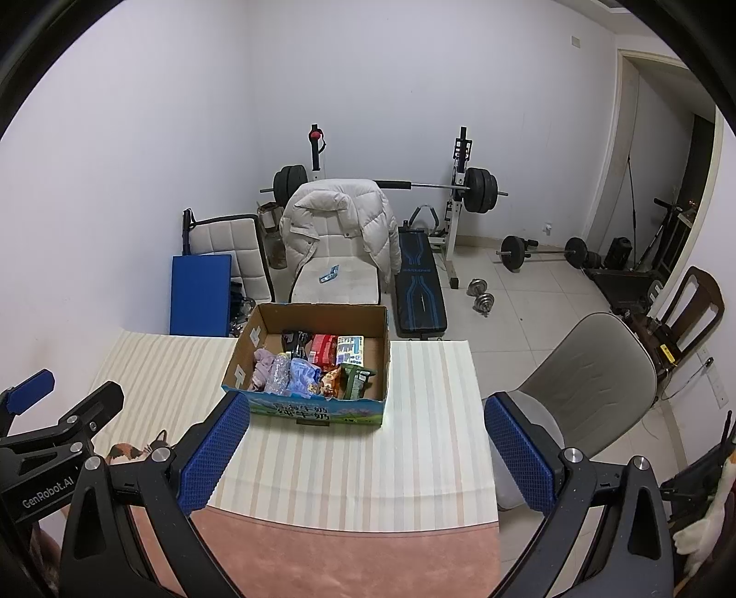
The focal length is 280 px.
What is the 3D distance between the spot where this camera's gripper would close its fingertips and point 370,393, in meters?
0.504

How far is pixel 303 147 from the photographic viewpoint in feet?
5.923

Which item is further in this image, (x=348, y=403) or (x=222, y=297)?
(x=222, y=297)

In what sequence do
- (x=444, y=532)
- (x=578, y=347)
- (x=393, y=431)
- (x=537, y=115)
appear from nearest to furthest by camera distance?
(x=444, y=532)
(x=393, y=431)
(x=578, y=347)
(x=537, y=115)

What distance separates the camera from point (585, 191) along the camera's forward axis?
1828 mm

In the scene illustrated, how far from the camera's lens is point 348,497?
455 mm

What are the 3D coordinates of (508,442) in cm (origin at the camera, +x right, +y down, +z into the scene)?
(5.4, 5.0, 9.0)

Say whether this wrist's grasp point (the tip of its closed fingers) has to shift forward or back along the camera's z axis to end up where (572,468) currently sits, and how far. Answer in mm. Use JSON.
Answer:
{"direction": "back", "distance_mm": 70}

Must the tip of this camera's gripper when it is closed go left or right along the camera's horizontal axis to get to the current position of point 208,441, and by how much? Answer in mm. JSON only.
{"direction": "left", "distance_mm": 53}

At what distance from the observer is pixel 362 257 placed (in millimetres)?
1488

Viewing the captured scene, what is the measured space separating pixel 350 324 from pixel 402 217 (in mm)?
1679

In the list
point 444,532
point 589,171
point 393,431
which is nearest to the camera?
point 444,532

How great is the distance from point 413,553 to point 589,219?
2.917 meters

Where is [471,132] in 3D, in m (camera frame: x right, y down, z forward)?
(0.770, -1.317, 1.675)

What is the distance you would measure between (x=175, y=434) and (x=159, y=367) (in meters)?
0.237

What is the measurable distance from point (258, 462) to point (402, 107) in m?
2.102

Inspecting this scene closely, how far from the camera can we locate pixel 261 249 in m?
1.173

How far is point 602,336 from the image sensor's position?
0.620 meters

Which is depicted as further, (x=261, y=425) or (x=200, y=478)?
(x=261, y=425)

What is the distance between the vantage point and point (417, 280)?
1.762 meters

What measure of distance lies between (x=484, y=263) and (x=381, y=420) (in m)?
1.978

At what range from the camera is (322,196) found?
1.303 m

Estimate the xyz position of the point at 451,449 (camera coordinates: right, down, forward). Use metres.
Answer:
(0.174, 0.283, 0.516)

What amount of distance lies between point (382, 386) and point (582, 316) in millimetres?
1989

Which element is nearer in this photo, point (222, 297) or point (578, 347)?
point (578, 347)

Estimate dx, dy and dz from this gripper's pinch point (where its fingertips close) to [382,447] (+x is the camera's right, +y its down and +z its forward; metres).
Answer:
(0.032, 0.238, 0.401)

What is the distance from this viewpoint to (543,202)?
198.3 cm
